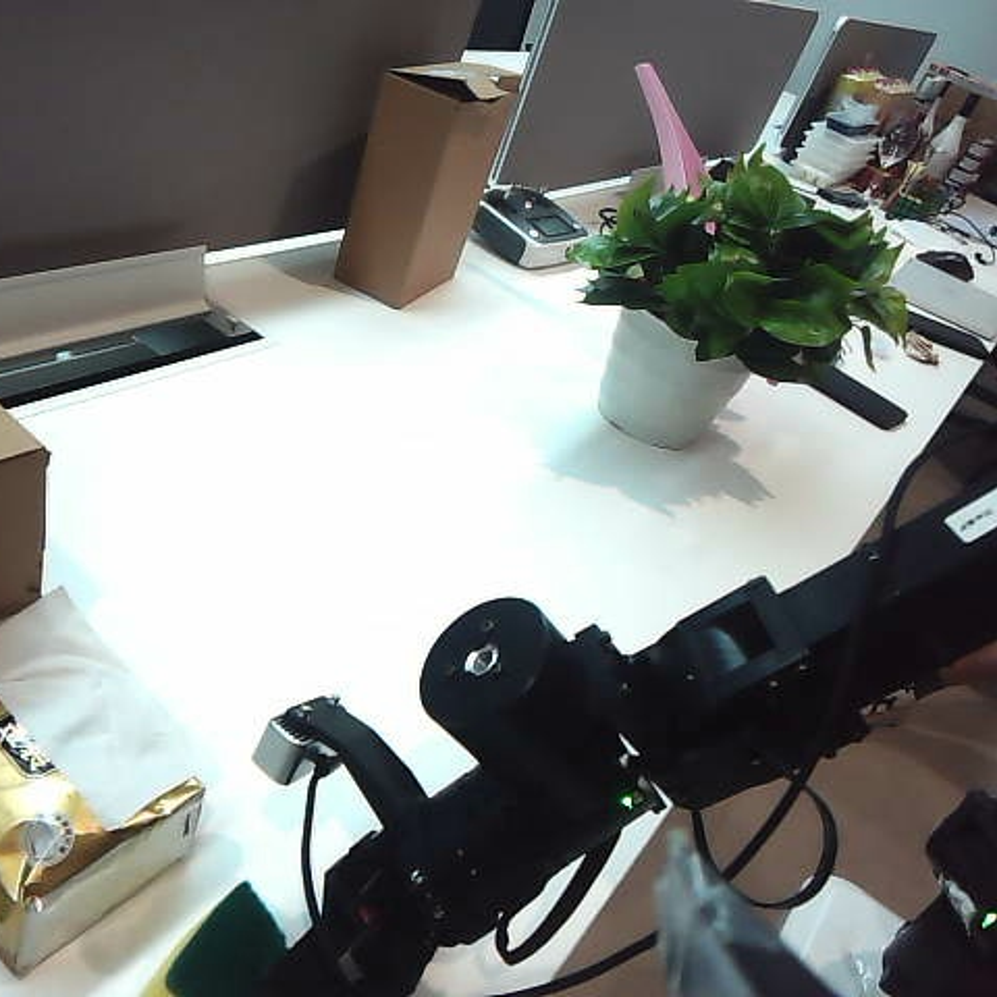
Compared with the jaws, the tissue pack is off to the left.
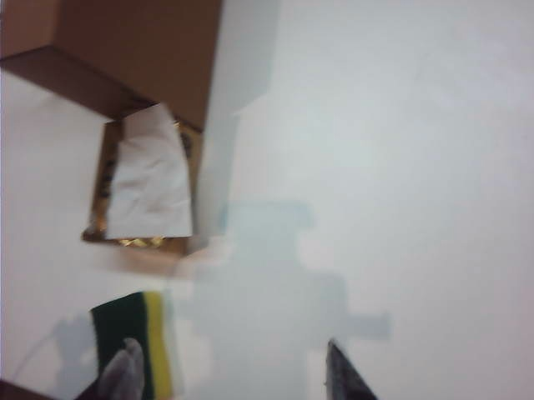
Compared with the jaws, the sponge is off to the left.
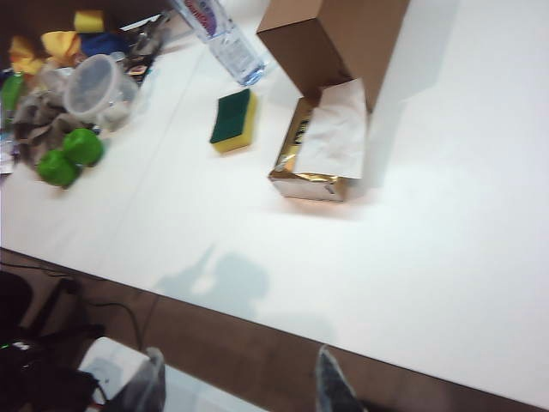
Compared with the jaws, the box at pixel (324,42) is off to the right.
